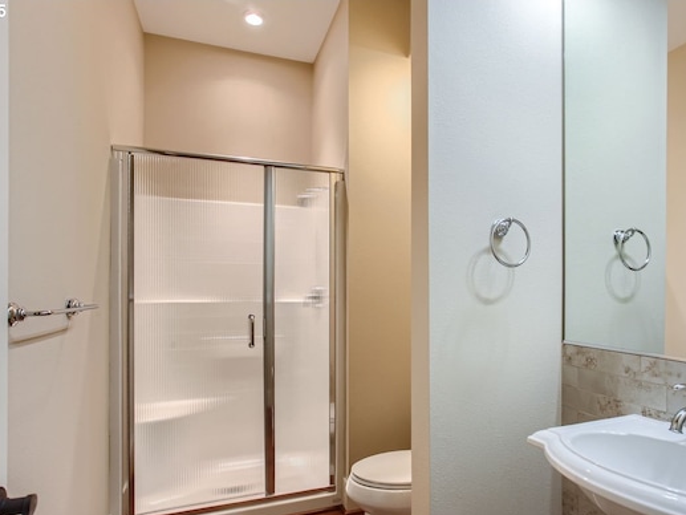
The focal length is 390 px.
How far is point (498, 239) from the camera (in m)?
1.395
